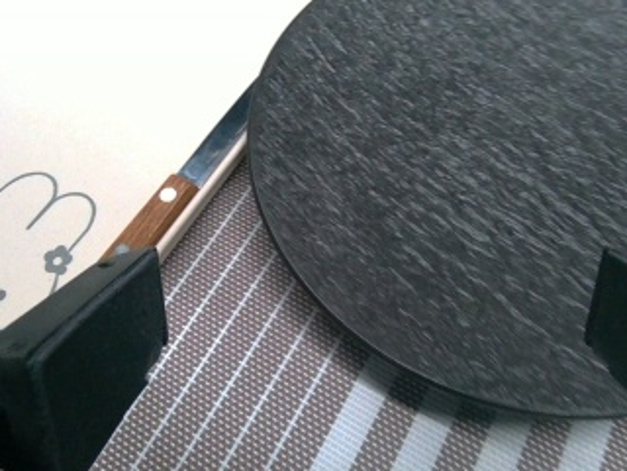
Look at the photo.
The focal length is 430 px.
Q1. Determine whether point <216, 101> is located at a distance greater than 0.1 m from the camera. Return a boolean.
A1. true

Q2. What's the length of the vector from the striped mat seen at <263, 391> to the round dark plate seen at <508, 197>? Use a full sentence.
A2. A string stretched from the striped mat seen at <263, 391> to the round dark plate seen at <508, 197> would measure 0.115 m.

Q3. Please report the distance between the lens and the striped mat seen at <263, 391>. Use a full sentence.
A3. The distance from the camera to the striped mat seen at <263, 391> is 0.149 m.

Q4. In this picture, how far from the camera is the round dark plate seen at <508, 197>? Use a full sentence.
A4. The estimated depth of the round dark plate seen at <508, 197> from the camera is 0.159 m.

Q5. Please report the distance between the lens and point <557, 375>. Use a full sentence.
A5. From the viewpoint of this photo, point <557, 375> is 0.126 m away.

Q6. quick check: point <624, 444> or point <547, 124> closer to cam? Use a full sentence.
A6. Between point <624, 444> and point <547, 124>, the one that comes first in depth is point <624, 444>.

